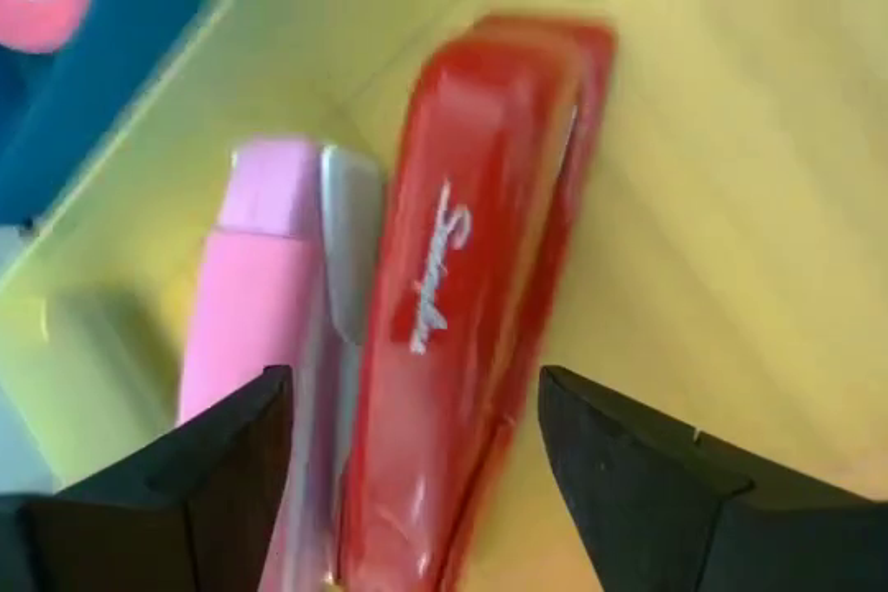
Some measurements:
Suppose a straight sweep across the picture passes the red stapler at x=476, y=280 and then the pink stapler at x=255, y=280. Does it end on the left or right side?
Left
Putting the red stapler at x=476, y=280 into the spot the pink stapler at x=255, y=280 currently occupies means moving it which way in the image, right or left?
Left
